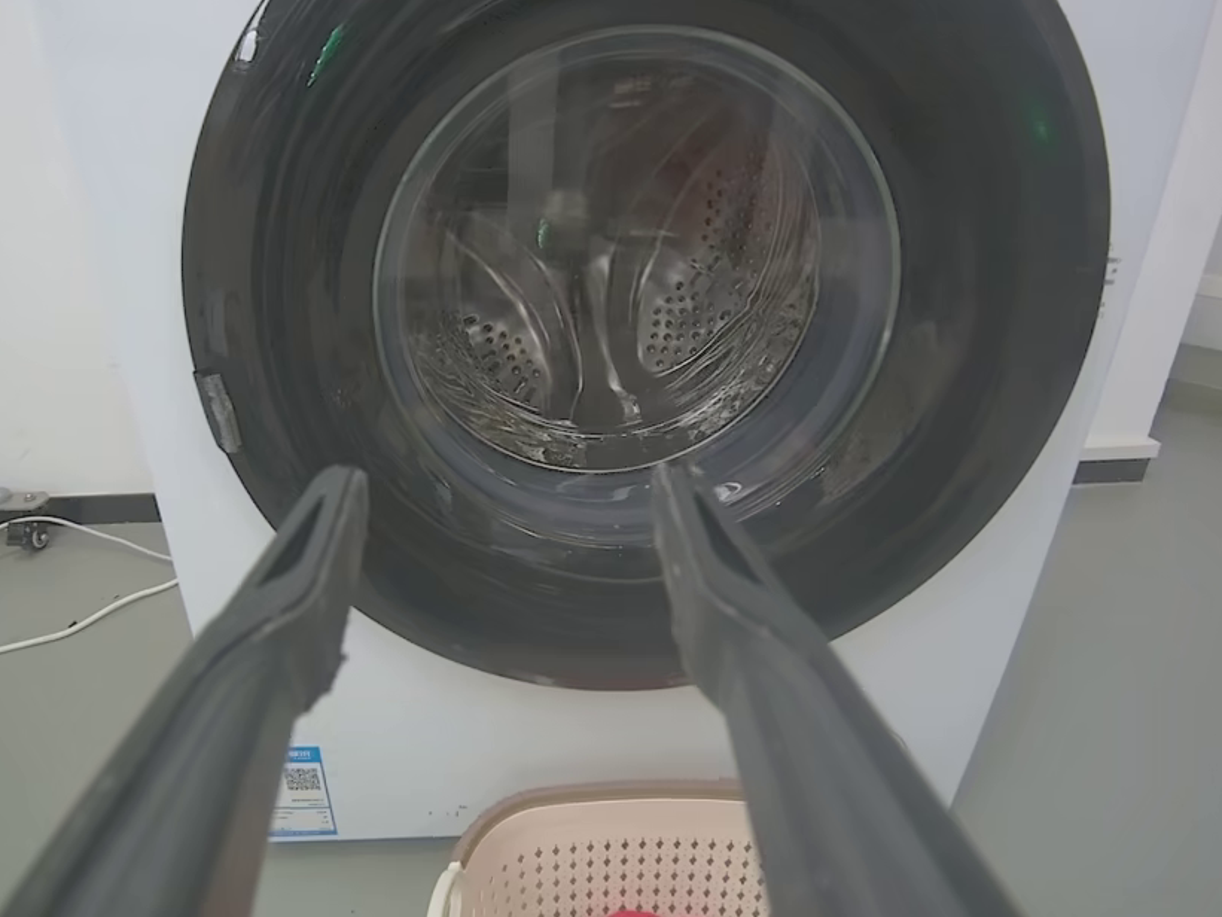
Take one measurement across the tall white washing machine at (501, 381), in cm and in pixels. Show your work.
Physical span: about 60.3 cm
Edge pixels: (127, 381), (1100, 381)
Span in the image = 1100 - 127 = 973 px
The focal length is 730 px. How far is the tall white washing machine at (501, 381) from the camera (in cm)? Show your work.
Distance = focal length * physical span / span in the image = 730 * 60.3 / 973 = 45.2 cm
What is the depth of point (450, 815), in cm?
61.0
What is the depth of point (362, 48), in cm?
34.4
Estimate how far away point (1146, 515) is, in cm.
108.2
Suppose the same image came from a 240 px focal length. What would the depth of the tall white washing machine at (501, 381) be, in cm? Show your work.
Distance = focal length * physical span / span in the image = 240 * 60.3 / 973 = 14.9 cm
